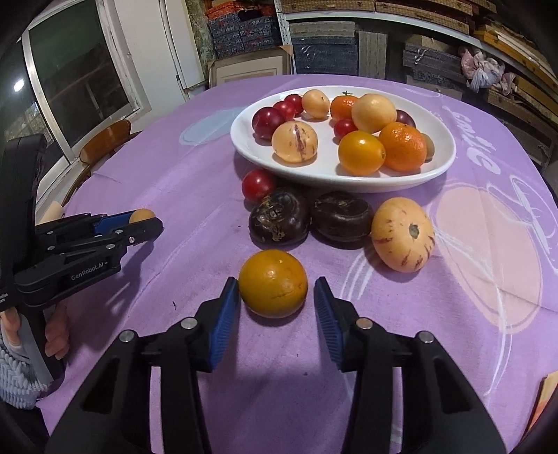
(1) If you slide a card upward over the picture from the bottom, which of the red plum or the orange fruit seen at (273,283) disappears later?
Solution: The red plum.
(2) With only the camera's flash lighting them and equally reflective surfaces, which should I tell someone will look dimmer, the striped yellow fruit seen at (402,234) or the red plum?
Solution: The red plum.
(3) Suppose someone stood far beyond both objects, looking straight back toward the camera. Which would be farther from them, the red plum or the orange fruit seen at (273,283)?
Solution: The orange fruit.
(4) Hauling the striped yellow fruit seen at (402,234) over to the red plum, which side of the striped yellow fruit seen at (402,234) is the leading side, right or left?
Solution: Left.
(5) For the white oval plate seen at (443,163) to come late in a sideways sweep across the picture, which side should the sweep start on, right or left?
Solution: Left.
(6) If this image were rotated a full 360 degrees, on which side of the striped yellow fruit seen at (402,234) would the red plum be, right or left?
Solution: Left.
